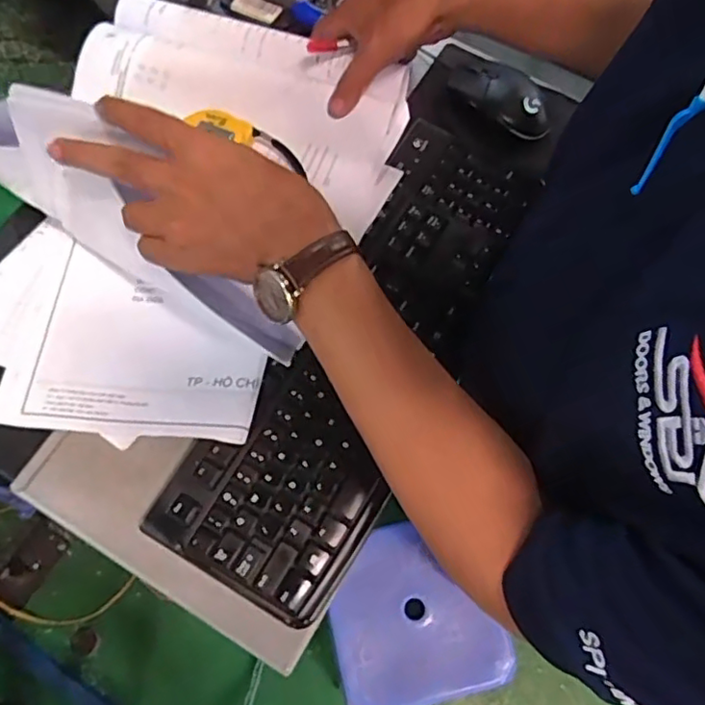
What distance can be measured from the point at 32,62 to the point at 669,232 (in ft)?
7.984

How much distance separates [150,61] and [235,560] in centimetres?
45.7

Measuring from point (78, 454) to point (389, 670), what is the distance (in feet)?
2.053

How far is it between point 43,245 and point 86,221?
8.9 centimetres

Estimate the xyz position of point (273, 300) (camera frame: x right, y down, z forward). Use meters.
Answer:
(-0.047, -0.031, 0.367)

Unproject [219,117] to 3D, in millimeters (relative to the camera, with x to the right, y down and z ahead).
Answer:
(-118, -209, 547)

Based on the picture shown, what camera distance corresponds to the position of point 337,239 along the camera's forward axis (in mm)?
370

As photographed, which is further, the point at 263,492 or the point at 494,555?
the point at 263,492

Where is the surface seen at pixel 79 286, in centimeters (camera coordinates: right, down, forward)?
(-23.9, -5.8, 53.9)

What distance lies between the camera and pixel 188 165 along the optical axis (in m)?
0.361

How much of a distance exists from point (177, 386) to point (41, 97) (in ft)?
0.733

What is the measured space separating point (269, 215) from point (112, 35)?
14.12 inches

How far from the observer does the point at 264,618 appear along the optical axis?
0.447 m

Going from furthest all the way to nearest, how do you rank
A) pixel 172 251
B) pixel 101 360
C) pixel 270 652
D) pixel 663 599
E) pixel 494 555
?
1. pixel 101 360
2. pixel 270 652
3. pixel 172 251
4. pixel 494 555
5. pixel 663 599

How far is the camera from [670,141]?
0.245 metres

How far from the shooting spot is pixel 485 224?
551mm

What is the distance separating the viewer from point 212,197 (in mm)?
361

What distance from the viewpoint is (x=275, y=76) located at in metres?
0.577

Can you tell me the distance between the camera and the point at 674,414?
227mm

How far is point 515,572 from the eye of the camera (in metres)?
0.332

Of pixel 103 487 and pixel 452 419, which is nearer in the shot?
pixel 452 419

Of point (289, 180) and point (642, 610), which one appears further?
point (289, 180)

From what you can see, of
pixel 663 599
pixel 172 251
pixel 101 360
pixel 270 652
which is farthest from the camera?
pixel 101 360
